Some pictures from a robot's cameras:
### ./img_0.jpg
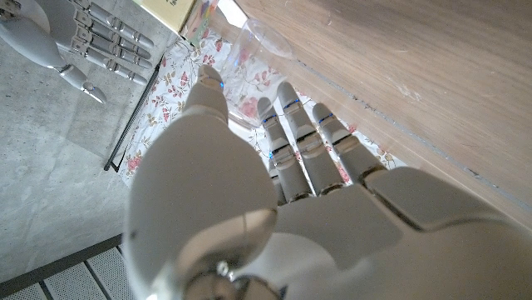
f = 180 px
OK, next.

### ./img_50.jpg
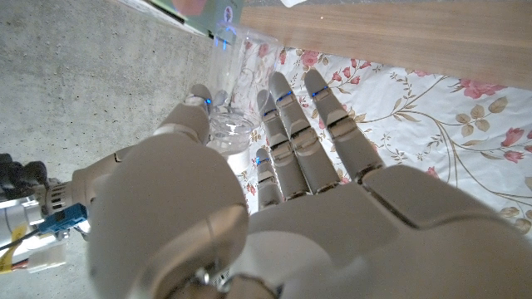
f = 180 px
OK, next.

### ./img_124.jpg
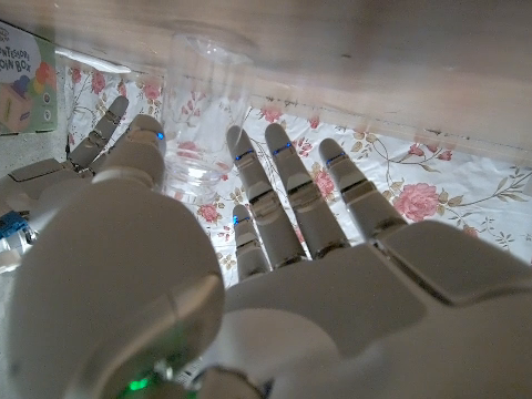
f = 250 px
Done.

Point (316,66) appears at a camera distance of one hundred thirty-eight millimetres.
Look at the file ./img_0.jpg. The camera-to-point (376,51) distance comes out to one hundred eighty millimetres.
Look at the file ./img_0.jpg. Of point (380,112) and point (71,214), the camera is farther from point (71,214).
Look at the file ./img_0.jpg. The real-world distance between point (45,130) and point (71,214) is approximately five hundred forty-eight millimetres.
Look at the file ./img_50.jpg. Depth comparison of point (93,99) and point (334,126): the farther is point (93,99).
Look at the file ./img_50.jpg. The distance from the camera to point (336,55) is five hundred two millimetres.
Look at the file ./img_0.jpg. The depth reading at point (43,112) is six hundred ninety-six millimetres.
